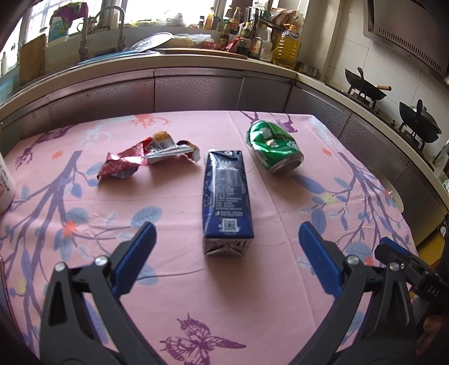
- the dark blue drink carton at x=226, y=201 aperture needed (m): 0.045
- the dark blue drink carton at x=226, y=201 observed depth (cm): 16.0
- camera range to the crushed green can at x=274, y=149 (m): 0.253
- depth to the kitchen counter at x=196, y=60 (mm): 504
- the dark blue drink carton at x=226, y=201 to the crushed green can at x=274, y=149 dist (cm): 13.4
